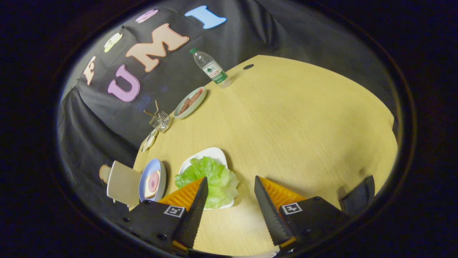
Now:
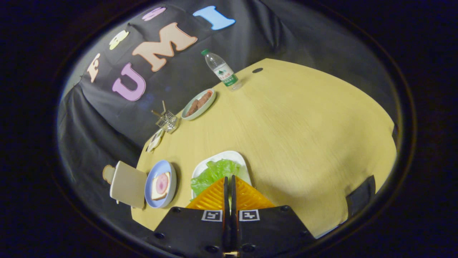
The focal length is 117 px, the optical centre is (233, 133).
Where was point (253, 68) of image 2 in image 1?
[244, 65]
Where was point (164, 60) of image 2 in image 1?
[156, 60]
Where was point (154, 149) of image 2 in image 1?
[148, 148]
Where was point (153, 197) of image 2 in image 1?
[146, 195]
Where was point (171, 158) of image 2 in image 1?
[163, 156]
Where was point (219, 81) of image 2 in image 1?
[210, 79]
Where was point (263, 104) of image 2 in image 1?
[250, 99]
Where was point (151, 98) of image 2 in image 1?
[146, 99]
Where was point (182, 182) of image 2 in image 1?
[171, 180]
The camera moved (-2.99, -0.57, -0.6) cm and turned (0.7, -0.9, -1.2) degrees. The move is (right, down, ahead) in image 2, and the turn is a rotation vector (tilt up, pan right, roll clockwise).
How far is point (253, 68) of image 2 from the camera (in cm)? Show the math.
Same point in image 1: (244, 65)
Lens distortion: too large to triangulate
Estimated depth ≈ 53.2 cm
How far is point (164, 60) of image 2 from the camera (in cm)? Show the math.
Same point in image 1: (156, 60)
Lens distortion: too large to triangulate
Estimated depth ≈ 50.3 cm
